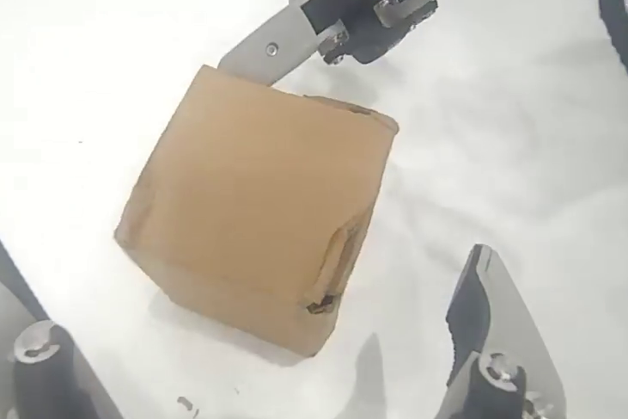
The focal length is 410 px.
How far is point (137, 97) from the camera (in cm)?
27.0
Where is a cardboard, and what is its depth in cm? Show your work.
Pixel: (248, 211)
Opposite edges: (145, 167), (362, 241)
Size in pixels = √((362 - 145)² + (241 - 167)²) = 229 px
Physical size ≈ 8.0 cm
Depth = focal length · physical size / size in pixels = 410 · 8.0 / 229 = 14.3 cm
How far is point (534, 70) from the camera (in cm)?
27.9
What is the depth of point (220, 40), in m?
0.292
